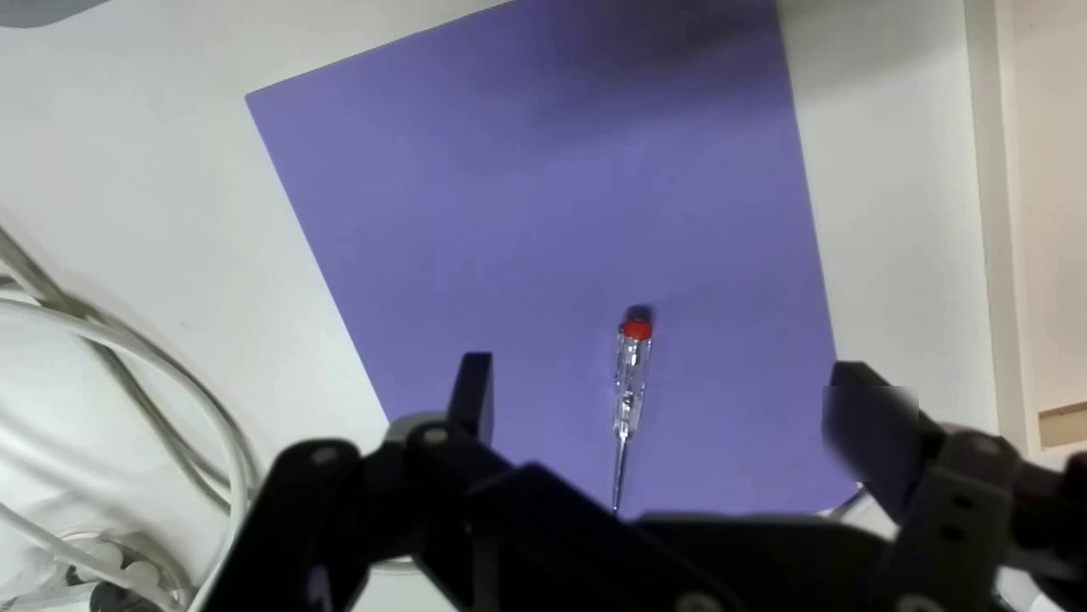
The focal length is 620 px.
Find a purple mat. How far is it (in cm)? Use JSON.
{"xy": [544, 213], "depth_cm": 32.9}
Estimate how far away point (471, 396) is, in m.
0.133
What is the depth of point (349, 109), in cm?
31.2
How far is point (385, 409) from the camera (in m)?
0.371
